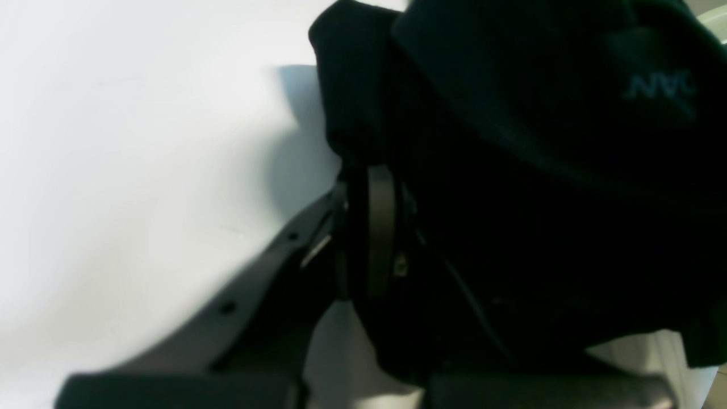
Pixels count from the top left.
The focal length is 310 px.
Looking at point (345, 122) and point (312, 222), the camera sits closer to point (312, 222).
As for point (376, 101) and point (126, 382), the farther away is point (376, 101).
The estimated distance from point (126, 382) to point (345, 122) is 9.4 cm.
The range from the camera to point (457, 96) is 10.5 cm.
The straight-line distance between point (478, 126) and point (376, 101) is 3.6 cm.
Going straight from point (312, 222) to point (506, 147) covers 6.8 cm.
